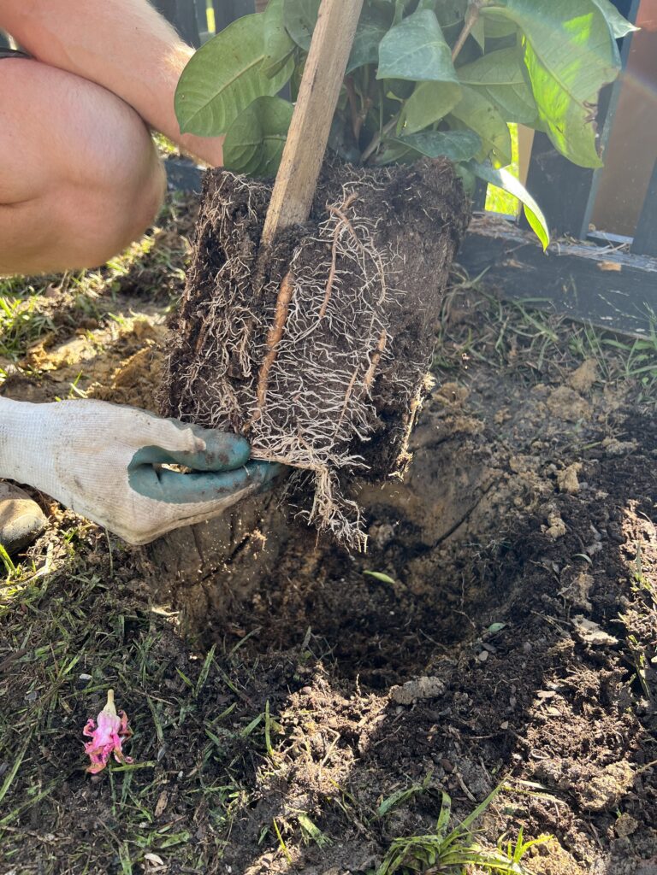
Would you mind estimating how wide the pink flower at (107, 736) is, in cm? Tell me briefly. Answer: To grasp the pink flower at (107, 736), the gripper must open about 2.9 centimeters.
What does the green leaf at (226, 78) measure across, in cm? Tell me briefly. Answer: A grasp on the green leaf at (226, 78) requires a jaw opening of about 5.2 centimeters.
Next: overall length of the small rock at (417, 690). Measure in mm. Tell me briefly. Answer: At full length, the small rock at (417, 690) measures close to 37 millimeters.
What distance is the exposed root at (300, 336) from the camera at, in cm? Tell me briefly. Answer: Looking through the camera, the exposed root at (300, 336) is about 64.4 centimeters away.
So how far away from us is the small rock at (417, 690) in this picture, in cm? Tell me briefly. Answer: The small rock at (417, 690) lies at roughly 64.4 centimeters from the camera.
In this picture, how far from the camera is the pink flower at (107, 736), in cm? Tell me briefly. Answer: The pink flower at (107, 736) is at a depth of 59.7 centimeters.
